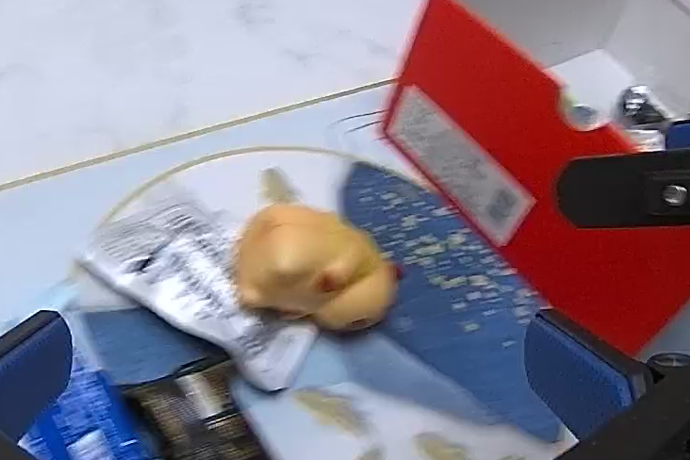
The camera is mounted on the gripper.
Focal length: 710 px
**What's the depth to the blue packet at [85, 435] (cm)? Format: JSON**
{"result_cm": 23.2}

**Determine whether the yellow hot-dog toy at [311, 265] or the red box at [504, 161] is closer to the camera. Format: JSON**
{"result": "yellow hot-dog toy"}

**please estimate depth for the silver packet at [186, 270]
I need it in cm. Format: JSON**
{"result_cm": 31.0}

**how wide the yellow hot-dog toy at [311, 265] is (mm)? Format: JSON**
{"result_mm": 45}

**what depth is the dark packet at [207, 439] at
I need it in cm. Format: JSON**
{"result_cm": 23.8}

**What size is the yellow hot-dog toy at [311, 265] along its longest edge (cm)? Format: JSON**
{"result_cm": 7.3}

